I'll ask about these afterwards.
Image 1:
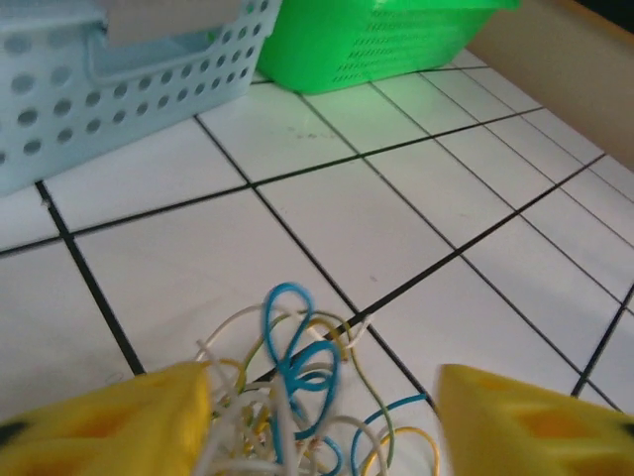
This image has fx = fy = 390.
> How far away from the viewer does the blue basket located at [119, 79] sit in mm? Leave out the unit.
178
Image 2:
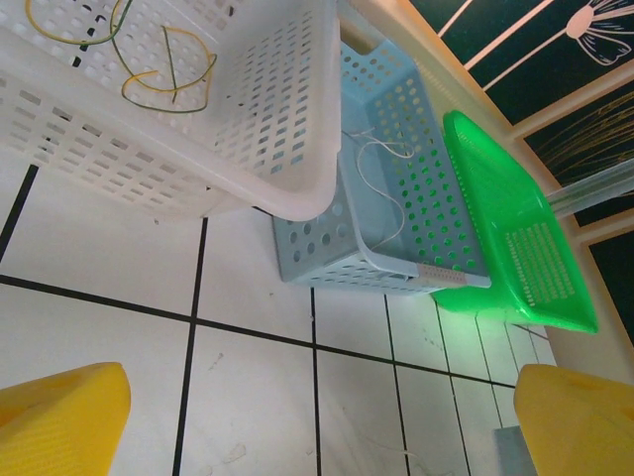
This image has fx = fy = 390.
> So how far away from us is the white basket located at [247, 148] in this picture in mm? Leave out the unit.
251
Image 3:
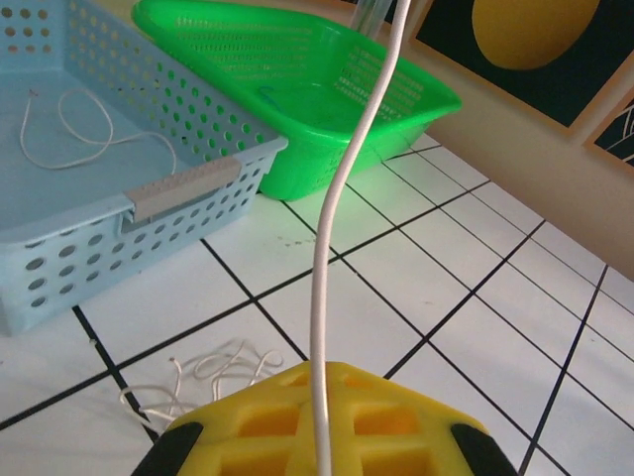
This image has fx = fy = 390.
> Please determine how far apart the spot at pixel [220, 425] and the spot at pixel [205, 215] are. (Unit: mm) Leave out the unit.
230
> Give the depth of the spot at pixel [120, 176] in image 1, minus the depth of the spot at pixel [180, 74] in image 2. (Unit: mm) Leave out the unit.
-92
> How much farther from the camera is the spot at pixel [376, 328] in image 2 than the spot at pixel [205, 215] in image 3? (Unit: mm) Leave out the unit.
76
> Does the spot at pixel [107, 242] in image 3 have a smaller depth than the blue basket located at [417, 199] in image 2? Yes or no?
yes
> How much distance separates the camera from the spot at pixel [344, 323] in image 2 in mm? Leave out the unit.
328
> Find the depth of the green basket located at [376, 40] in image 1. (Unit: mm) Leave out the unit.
308
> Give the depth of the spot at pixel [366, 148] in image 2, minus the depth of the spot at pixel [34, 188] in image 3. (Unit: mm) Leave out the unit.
194
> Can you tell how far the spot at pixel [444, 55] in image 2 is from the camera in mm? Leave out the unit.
533
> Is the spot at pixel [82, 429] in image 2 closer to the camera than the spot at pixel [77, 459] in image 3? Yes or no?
yes
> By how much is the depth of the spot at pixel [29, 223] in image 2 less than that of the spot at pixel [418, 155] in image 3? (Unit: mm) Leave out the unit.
402
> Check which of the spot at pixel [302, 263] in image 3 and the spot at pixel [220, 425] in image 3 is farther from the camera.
spot at pixel [302, 263] in image 3
